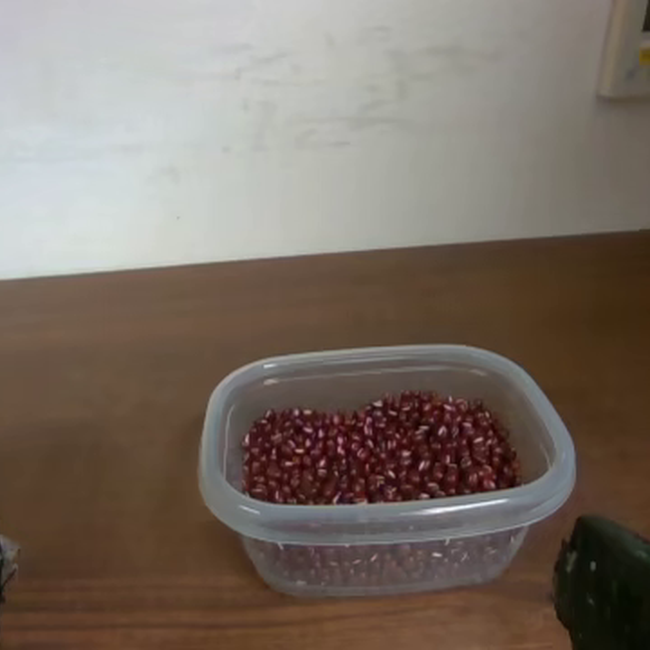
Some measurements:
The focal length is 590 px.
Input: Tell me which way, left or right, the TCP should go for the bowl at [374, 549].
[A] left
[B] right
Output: B
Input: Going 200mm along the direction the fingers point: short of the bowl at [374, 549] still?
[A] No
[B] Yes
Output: A
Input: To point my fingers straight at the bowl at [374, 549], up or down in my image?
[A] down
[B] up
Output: A
